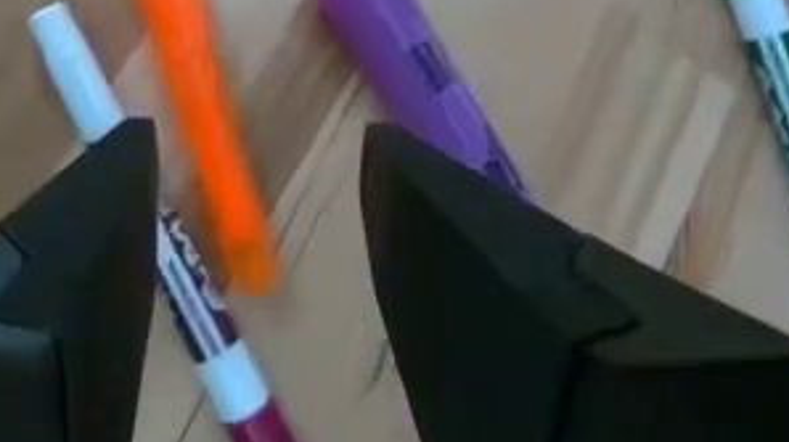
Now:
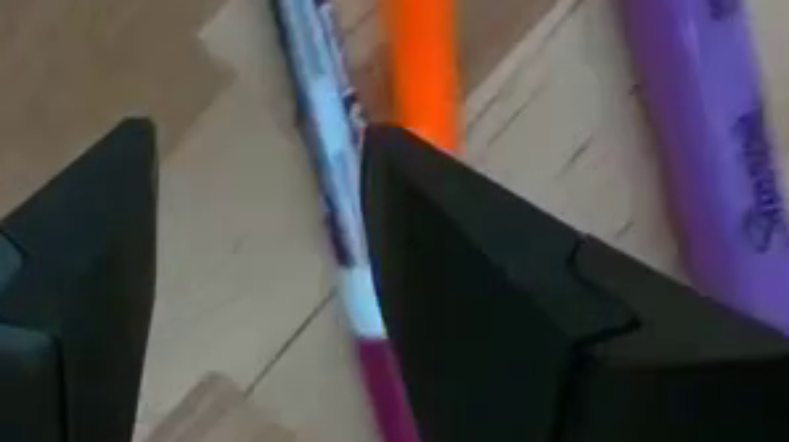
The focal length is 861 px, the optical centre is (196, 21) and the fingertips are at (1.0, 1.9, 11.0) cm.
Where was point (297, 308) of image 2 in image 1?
[174, 410]
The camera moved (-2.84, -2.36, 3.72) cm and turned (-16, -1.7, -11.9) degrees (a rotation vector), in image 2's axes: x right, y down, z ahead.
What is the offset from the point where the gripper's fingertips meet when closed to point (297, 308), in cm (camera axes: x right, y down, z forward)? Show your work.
Same point in image 1: (174, 410)
Lens distortion: small
Without the rotation = (174, 410) rotated by (16, 1.7, 11.9) degrees = (151, 139)
Shift in y = 139 − 308 = -169 px
Pixels from centre = 139 − 21 = 118 px
Depth = (focal length × move down − pixels from centre × move ahead) / shift = (861 × (-2.36) − 118 × 3.72) / (-169) = (-2031.96 − 438.96) / (-169) = -2470.92 / (-169) = 14.6 cm
Right of the camera = (x − centre x) × depth / focal length = (297 − 196) × 14.6 / 861 = 1.7 cm
Down from the camera = (y − centre y) × depth / focal length = (308 − 21) × 14.6 / 861 = 4.9 cm
From the fingertips = (right, down, depth) − fingertips = (1.7, 4.9, 14.6) − (1.0, 1.9, 11.0) = (0.7, 3.0, 3.6) cm
Between the fingers? no
